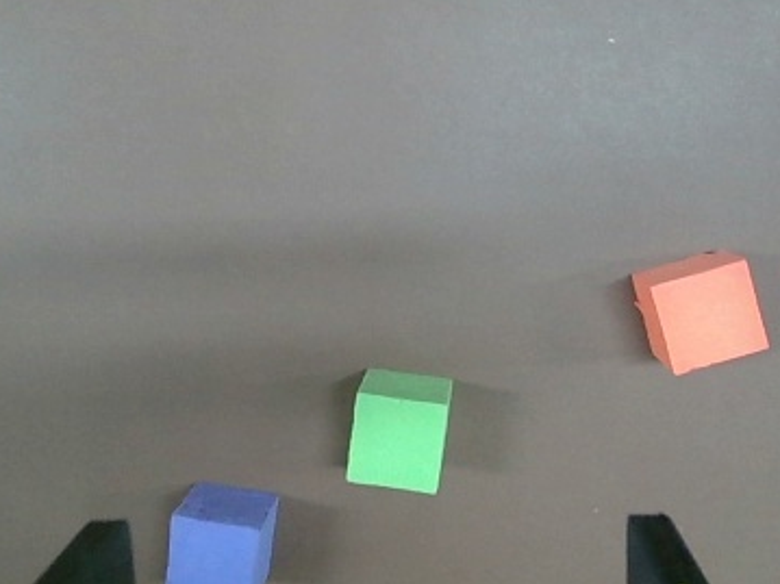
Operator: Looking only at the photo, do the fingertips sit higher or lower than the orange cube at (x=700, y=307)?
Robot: Lower
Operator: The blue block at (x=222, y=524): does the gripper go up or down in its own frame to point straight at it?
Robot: Down
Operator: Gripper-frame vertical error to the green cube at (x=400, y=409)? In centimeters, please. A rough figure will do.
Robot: Down 10 centimetres
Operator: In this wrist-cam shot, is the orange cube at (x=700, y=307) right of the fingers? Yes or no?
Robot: Yes
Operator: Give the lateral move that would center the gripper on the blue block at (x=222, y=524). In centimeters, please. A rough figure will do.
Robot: Left 13 centimetres
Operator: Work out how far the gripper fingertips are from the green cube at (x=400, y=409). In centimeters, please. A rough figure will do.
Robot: Around 37 centimetres
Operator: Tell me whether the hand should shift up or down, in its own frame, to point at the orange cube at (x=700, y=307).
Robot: Down
